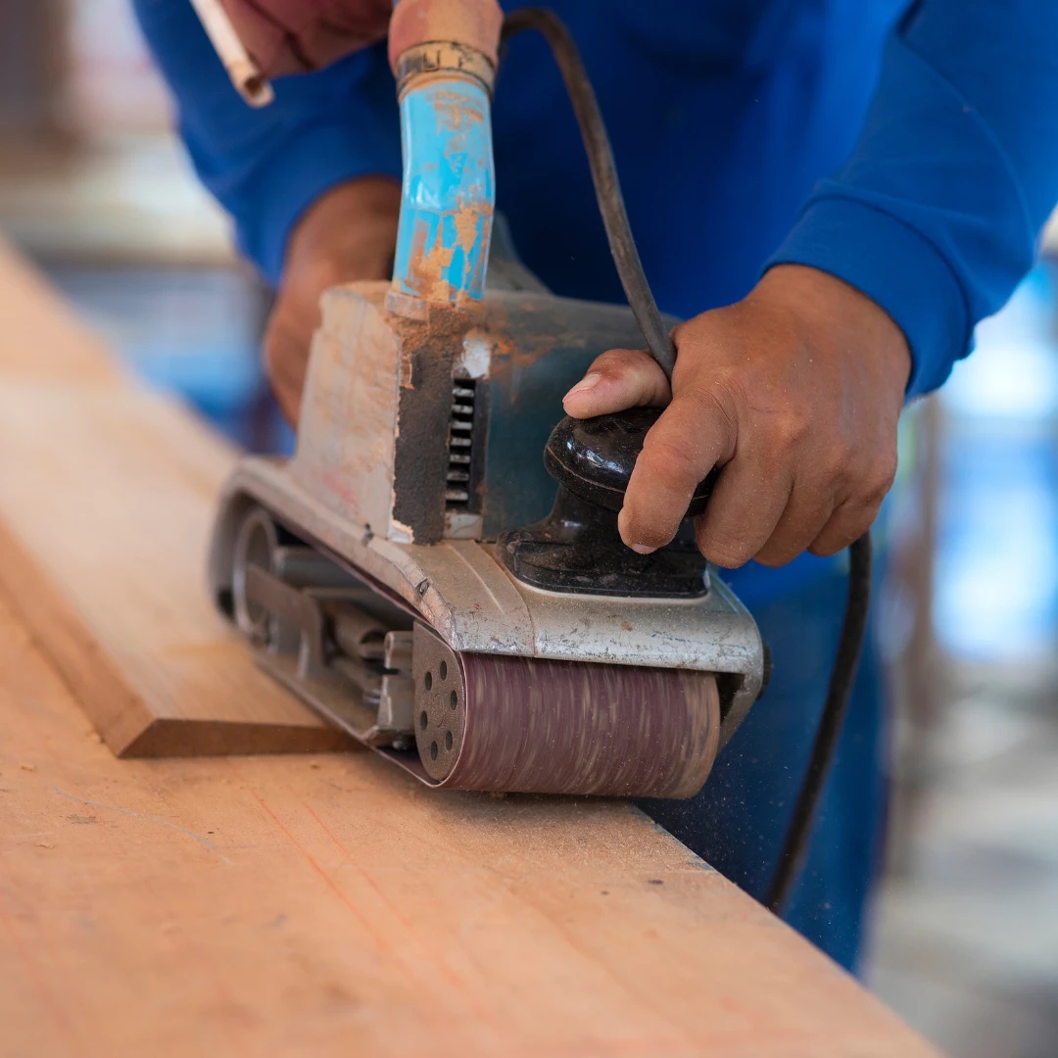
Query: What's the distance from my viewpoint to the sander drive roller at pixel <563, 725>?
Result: Roughly 65.0cm.
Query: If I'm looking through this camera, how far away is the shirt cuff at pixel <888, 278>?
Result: I'd say 70.9cm.
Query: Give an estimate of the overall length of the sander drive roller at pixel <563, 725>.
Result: I'd put the sander drive roller at pixel <563, 725> at 10.6cm.
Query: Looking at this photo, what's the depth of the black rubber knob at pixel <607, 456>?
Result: Somewhere near 63.8cm.
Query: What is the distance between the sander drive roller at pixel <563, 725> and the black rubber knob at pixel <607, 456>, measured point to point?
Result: About 9.6cm.
